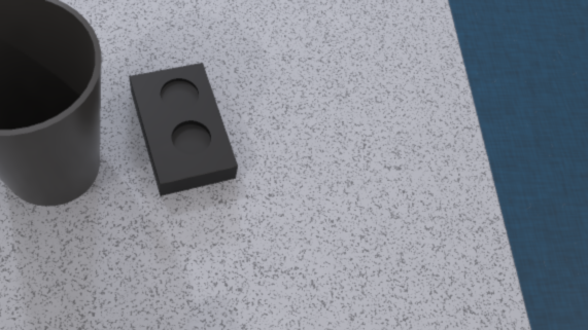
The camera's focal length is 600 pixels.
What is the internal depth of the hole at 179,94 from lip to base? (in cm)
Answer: approx. 0.3 centimeters
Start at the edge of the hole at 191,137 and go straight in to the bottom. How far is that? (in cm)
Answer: approx. 0.5 centimeters
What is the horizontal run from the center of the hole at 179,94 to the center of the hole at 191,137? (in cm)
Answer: approx. 3.5 centimeters
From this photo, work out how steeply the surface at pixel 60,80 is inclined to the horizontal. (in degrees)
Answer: approx. 83°
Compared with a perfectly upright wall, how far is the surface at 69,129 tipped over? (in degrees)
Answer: approx. 7°
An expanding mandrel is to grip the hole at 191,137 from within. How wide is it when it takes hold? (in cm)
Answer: approx. 2.6 centimeters
